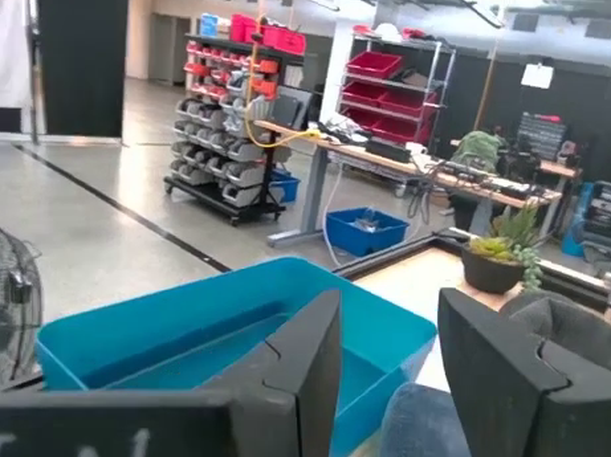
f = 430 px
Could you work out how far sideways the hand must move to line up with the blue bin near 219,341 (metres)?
Roughly 0.136 metres to the left.
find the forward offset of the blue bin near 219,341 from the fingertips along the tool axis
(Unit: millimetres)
243 millimetres more.
